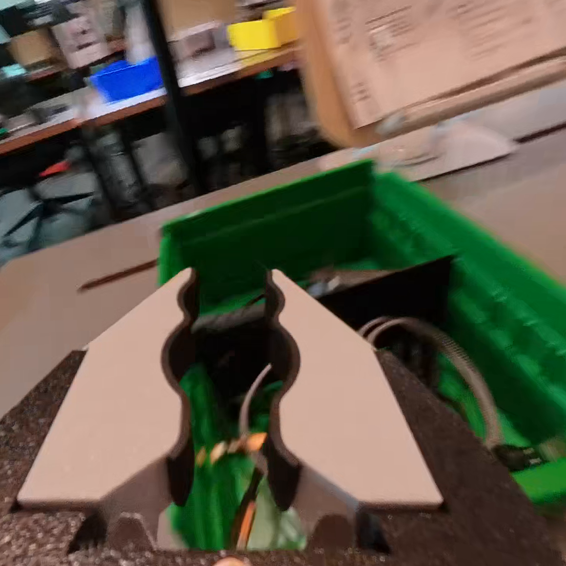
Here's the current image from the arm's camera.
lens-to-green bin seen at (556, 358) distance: 226 mm.
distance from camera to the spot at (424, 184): 553 mm.
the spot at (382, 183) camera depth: 381 mm.
